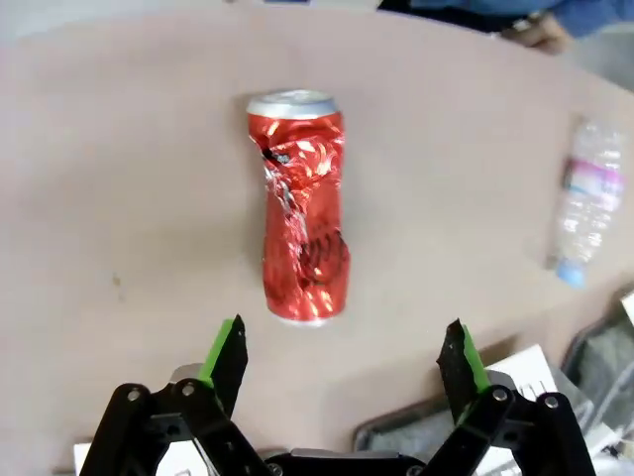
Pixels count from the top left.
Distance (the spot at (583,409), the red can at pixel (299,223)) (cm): 31
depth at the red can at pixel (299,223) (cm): 14
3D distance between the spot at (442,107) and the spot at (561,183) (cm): 15
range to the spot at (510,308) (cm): 29
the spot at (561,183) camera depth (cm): 26
